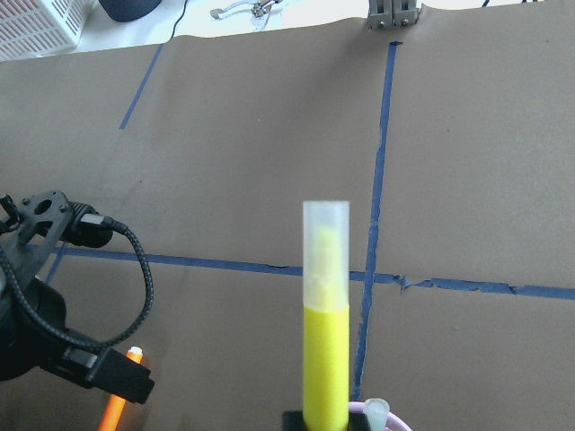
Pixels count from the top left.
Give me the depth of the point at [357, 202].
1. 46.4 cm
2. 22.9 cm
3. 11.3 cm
1
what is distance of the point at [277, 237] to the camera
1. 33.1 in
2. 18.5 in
2
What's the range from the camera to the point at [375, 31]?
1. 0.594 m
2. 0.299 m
1
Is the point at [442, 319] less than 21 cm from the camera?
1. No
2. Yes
1
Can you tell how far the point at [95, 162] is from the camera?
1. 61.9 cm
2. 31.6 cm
1
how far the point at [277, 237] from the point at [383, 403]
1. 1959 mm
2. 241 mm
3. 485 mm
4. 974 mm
2
